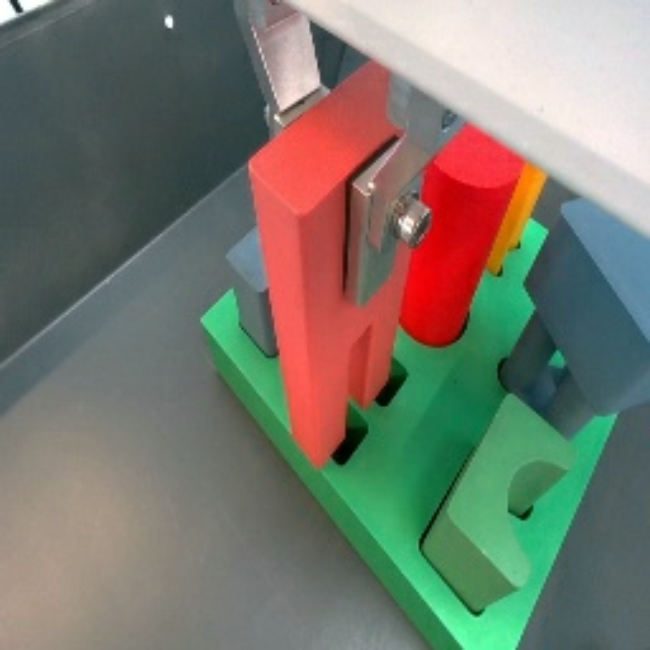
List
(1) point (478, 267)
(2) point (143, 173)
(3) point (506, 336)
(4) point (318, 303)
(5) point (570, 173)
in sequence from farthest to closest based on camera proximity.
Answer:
(2) point (143, 173)
(3) point (506, 336)
(1) point (478, 267)
(4) point (318, 303)
(5) point (570, 173)

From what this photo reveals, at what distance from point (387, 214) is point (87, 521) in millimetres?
257

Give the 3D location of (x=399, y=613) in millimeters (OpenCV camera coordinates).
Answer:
(50, 131, 239)

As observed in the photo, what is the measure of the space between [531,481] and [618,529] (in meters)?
0.13

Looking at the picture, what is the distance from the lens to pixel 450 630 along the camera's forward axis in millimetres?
191

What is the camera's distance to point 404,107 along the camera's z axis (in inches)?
4.05

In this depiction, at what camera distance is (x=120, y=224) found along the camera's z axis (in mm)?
346

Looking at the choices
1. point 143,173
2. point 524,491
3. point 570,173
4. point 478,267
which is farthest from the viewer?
point 143,173

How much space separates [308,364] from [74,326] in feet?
0.87

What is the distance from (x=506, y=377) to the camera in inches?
9.57

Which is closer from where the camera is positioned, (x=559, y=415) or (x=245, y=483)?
(x=559, y=415)

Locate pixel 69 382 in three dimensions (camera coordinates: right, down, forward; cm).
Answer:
(-19.3, 3.3, 30.6)

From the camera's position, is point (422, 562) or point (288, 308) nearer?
point (288, 308)

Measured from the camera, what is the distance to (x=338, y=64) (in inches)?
18.31

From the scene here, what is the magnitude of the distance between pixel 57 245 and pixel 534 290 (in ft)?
1.12

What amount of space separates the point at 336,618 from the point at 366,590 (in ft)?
0.07

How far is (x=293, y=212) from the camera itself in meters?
0.11

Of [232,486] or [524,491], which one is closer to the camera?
[524,491]

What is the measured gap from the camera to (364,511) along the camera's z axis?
21.6 cm

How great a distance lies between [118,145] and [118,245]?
0.06 meters

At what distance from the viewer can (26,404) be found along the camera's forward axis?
0.30 m

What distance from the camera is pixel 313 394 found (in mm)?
172

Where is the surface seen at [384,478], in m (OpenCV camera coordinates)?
(0.038, 0.065, 0.224)
